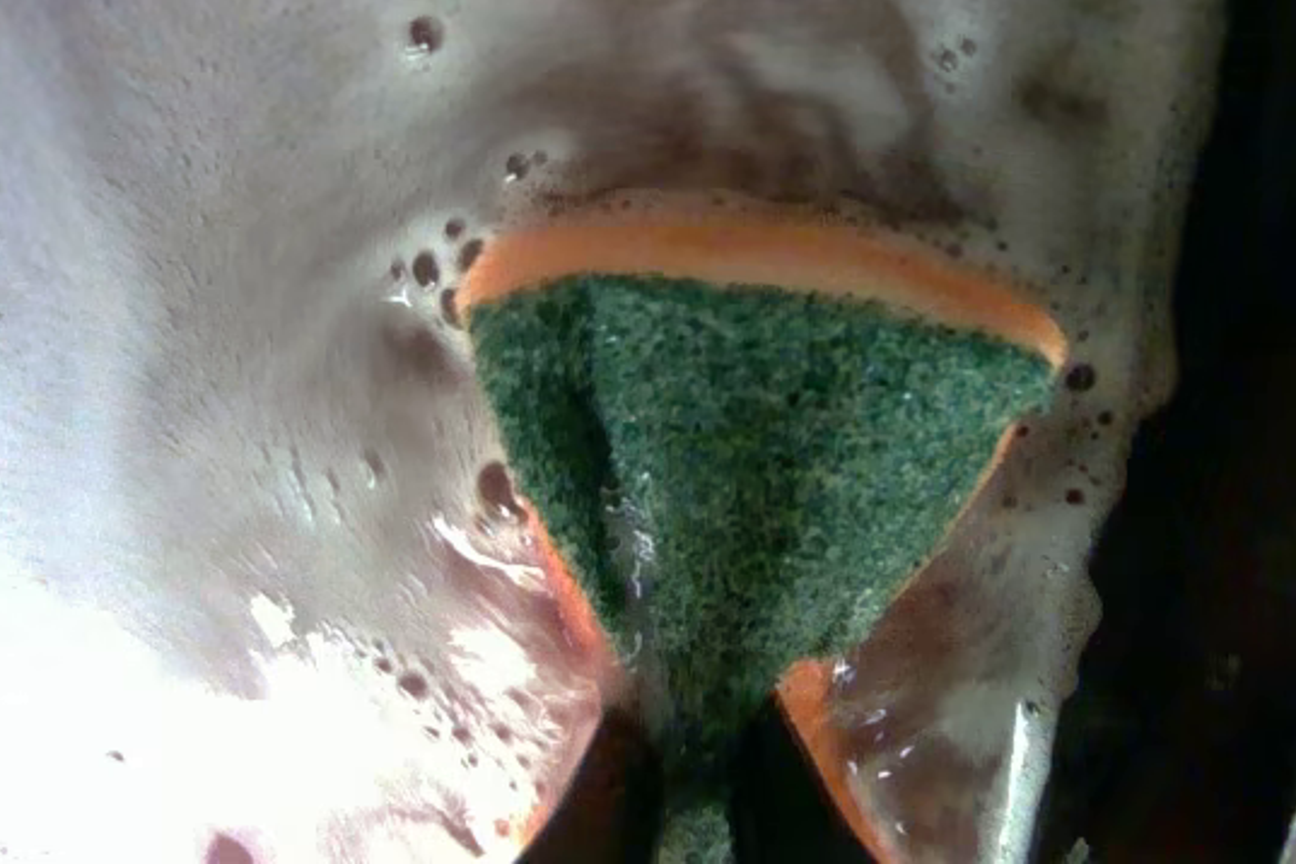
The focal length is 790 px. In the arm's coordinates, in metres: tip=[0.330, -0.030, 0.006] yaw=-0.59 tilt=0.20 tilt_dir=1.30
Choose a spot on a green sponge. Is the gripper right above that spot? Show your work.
Green sponge: at (754, 428)
Spot straight below the gripper: (700, 682)
Offset right in the image ≈ 0.006 m
Offset up in the image ≈ 0.036 m
Image right, in the arm's axes = (cos(yaw), sin(yaw)) = (cos(-0.59), sin(-0.59)) = (0.831, -0.556)
Image up, in the arm's axes = (-sin(yaw), cos(yaw)) = (0.556, 0.831)
Move = offset right × image right + offset up × image up = 0.006 × (0.831, -0.556) + 0.036 × (0.556, 0.831) = (0.025, 0.027) m
Goal = tip + move = (0.330, -0.030) + (0.025, 0.027) = (0.355, -0.003) m
Length of the move = √(0.025² + 0.027²) = 0.037 m
Lined up (within 0.02 m)? 0.037 ≥ 0.02, so no
